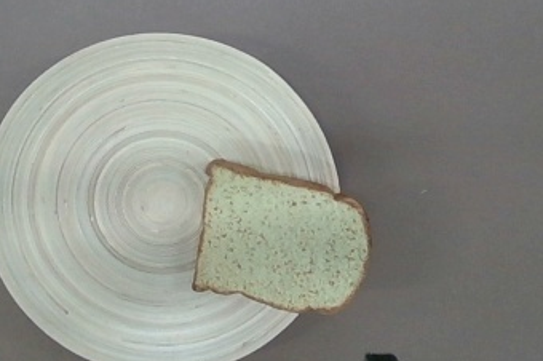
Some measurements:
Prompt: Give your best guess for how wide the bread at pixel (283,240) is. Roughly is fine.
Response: 14 cm

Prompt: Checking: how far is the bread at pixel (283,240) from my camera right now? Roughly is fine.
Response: Roughly 51 cm from the viewpoint.

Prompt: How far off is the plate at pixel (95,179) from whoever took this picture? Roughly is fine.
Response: About 54 cm.

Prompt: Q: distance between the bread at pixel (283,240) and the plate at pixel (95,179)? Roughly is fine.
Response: Estimated: 17 cm.

